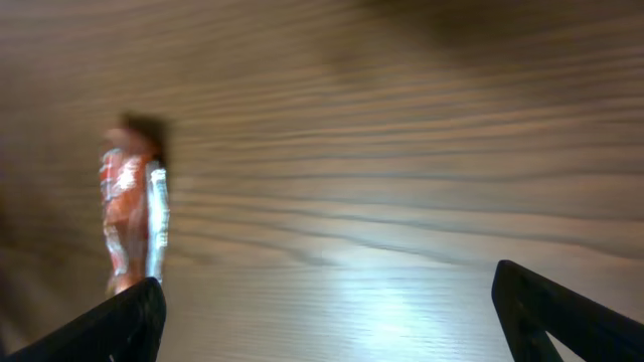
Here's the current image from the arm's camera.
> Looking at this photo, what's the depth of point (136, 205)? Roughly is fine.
24 centimetres.
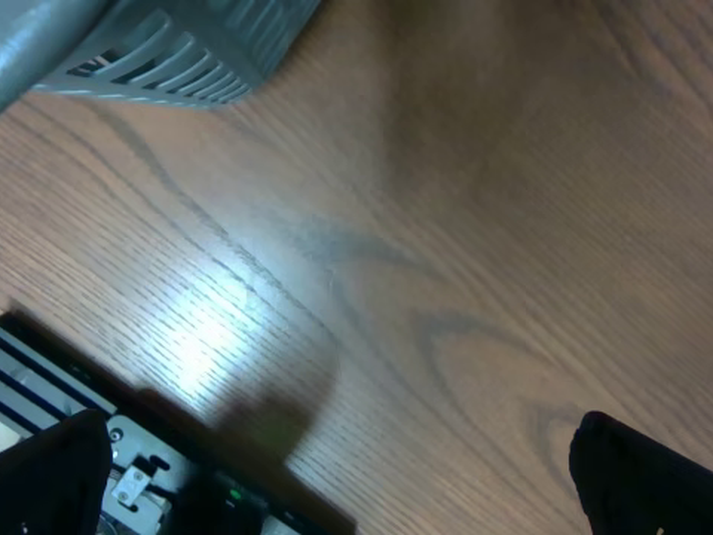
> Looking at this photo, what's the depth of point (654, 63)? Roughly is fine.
32 centimetres.
